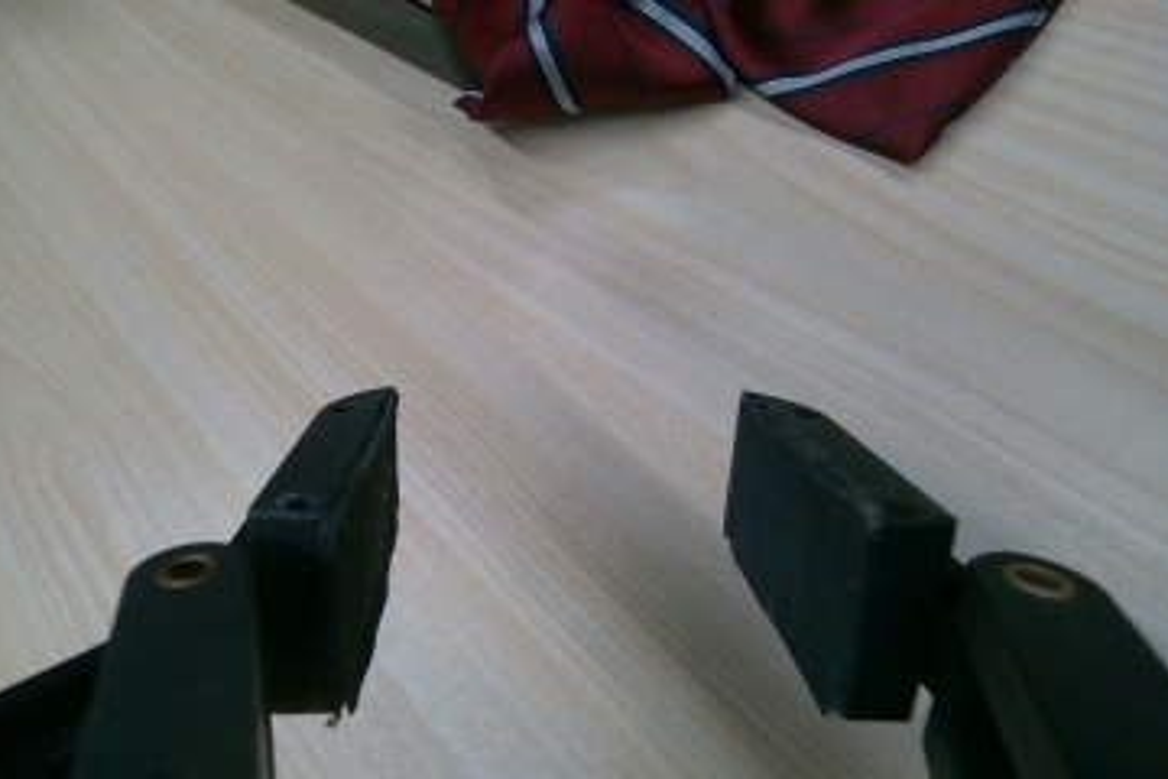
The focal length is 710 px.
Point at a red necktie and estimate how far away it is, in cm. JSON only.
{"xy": [754, 50], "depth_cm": 17.5}
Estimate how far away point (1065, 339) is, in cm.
13.8
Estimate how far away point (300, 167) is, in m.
0.22
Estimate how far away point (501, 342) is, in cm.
17.5
